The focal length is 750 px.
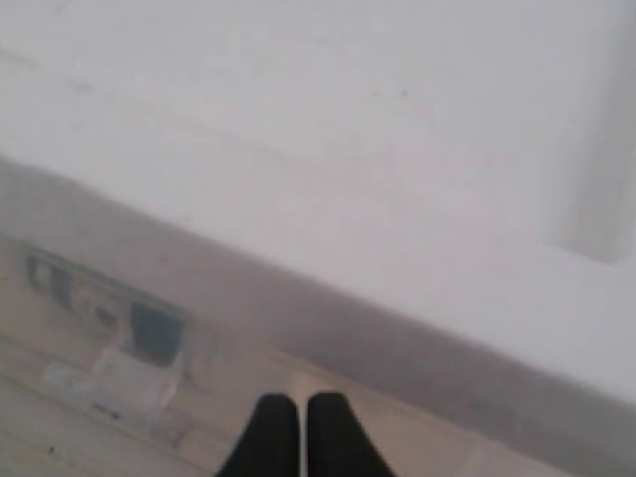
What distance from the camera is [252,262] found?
98mm

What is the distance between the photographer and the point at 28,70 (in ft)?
0.381

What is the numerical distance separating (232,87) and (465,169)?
0.129ft

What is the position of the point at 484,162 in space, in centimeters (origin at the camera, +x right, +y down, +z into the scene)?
(2.5, -1.1, 11.2)

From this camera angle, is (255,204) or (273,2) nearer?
(255,204)

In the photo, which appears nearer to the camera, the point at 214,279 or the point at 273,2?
the point at 214,279

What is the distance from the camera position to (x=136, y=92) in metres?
0.117

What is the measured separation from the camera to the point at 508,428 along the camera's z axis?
0.322 ft

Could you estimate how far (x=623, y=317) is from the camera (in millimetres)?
90

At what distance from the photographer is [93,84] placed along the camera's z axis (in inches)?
4.55

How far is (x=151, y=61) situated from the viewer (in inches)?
4.83

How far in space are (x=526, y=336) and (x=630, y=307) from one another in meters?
0.014

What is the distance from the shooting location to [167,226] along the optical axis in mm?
101

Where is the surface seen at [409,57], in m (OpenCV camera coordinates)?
(0.016, -0.031, 0.128)

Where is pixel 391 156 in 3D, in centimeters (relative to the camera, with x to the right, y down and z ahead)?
(1.1, -1.2, 11.3)

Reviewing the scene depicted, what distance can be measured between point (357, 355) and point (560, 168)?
4.1cm

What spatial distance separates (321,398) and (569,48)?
74 mm

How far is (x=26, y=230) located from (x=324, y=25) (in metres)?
0.061

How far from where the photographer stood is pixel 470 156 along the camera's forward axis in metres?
0.113

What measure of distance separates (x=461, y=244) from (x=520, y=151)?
0.025 meters

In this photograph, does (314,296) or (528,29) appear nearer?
(314,296)
